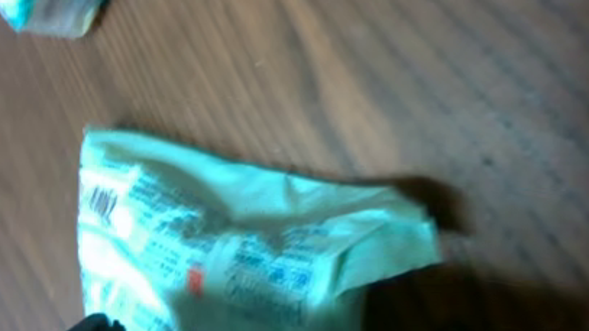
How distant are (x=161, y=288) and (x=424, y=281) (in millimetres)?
61

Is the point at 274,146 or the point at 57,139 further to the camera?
the point at 57,139

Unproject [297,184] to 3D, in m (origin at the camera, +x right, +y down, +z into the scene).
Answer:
(0.001, 0.005, 0.118)

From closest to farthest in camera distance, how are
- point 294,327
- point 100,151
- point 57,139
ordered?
point 294,327
point 100,151
point 57,139

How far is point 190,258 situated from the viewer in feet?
0.353

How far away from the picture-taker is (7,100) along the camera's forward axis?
0.662ft

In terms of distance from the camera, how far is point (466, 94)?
3.80 inches

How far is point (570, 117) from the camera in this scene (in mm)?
87

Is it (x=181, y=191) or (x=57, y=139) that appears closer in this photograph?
(x=181, y=191)

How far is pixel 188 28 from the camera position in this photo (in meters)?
0.138

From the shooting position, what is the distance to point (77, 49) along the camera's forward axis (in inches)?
6.67

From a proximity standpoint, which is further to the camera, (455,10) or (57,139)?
(57,139)

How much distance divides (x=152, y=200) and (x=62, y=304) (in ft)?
0.344

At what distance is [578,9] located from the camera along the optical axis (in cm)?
8.5

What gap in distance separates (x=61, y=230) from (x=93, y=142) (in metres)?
0.061

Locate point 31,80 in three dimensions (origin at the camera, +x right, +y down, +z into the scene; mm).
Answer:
(-108, -35, 190)

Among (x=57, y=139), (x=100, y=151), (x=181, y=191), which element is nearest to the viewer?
(x=181, y=191)

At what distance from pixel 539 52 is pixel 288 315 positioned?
0.070 m

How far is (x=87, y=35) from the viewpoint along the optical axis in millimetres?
165

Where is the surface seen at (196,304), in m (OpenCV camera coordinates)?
(-0.022, 0.031, 0.104)

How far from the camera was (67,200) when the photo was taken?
0.601 ft

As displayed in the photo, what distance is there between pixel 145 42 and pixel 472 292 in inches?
4.66
